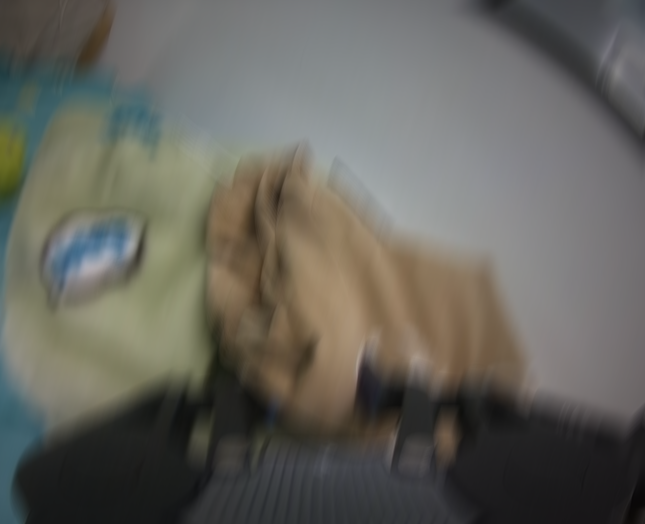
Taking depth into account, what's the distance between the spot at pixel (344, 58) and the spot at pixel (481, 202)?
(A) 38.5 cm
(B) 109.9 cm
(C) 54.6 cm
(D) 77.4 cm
A
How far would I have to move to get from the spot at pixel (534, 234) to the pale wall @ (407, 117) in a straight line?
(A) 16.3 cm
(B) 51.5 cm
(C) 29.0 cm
C
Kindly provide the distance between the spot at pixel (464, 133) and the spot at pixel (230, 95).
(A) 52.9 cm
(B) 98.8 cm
A
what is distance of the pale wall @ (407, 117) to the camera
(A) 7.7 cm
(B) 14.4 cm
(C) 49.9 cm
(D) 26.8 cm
C
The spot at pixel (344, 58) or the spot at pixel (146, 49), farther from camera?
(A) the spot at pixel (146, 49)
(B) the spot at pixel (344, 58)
A
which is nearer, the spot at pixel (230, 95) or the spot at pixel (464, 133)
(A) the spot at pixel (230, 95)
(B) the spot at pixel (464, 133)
B
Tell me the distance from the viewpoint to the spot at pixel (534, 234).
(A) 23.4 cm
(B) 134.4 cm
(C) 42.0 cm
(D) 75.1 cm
C
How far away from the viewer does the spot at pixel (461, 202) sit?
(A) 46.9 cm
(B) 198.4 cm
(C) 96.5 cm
A
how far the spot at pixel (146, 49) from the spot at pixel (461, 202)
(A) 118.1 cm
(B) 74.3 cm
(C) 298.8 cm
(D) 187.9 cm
A
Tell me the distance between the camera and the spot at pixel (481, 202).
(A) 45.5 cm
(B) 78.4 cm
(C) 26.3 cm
A
